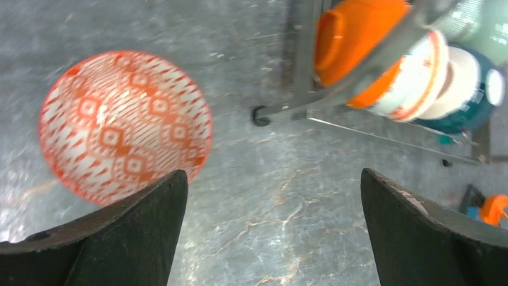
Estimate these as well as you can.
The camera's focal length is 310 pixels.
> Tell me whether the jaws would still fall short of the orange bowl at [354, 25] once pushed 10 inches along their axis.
No
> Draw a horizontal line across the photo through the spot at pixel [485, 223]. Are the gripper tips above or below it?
Above
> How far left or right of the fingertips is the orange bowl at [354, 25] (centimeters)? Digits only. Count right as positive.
+7.2
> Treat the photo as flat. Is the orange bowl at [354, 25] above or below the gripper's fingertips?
Above
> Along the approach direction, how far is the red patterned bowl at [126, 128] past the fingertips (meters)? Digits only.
0.096
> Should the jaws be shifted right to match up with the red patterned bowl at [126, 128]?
No
